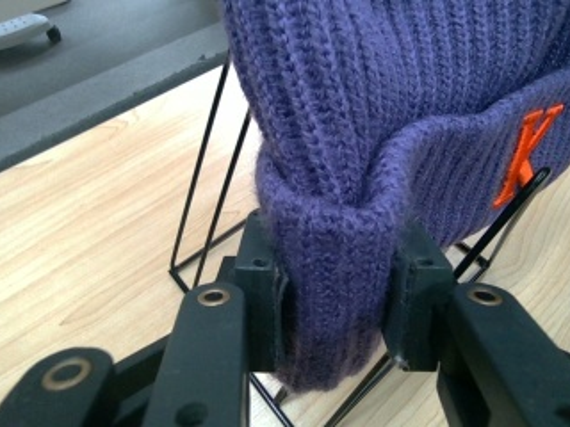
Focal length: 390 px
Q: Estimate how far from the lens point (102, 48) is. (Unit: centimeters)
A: About 150.1cm
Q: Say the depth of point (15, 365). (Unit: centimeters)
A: About 26.0cm
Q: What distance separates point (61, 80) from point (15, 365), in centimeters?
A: About 140.8cm
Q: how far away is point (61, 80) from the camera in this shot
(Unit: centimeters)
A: About 138.4cm
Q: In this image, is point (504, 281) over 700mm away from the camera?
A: No
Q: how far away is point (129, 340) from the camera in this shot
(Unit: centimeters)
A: About 26.9cm
